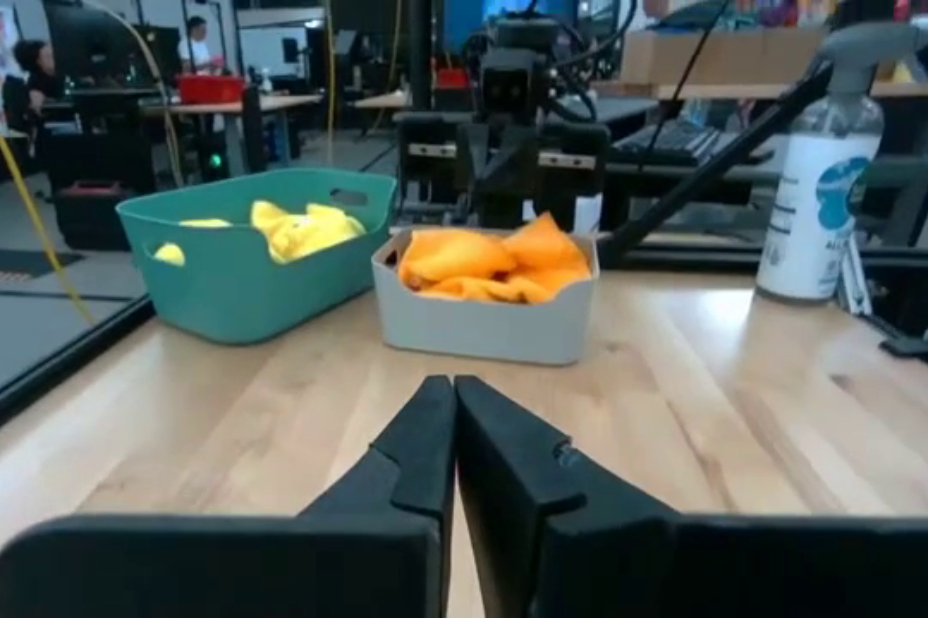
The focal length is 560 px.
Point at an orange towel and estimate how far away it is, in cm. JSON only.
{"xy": [461, 265], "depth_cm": 50.5}
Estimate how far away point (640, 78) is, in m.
2.051
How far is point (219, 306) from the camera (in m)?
0.501
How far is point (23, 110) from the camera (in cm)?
427.9
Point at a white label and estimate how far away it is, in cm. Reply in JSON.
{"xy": [808, 232], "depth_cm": 55.7}
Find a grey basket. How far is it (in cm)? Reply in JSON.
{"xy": [526, 333], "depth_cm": 47.0}
